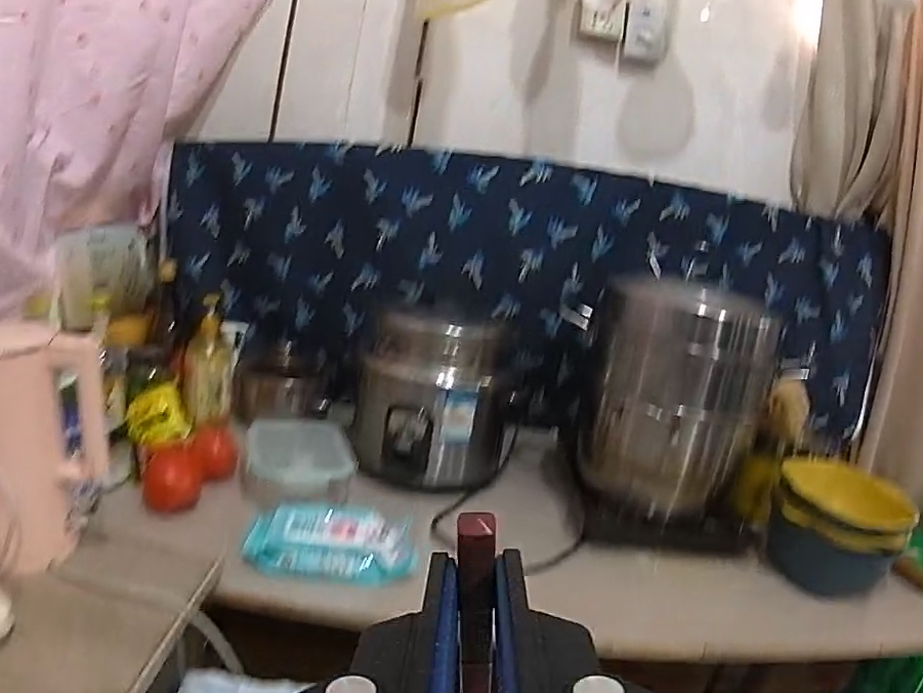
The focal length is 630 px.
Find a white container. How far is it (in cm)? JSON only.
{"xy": [294, 458], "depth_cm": 84.2}
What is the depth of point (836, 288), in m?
1.06
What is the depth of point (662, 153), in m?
1.16
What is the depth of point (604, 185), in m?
1.07
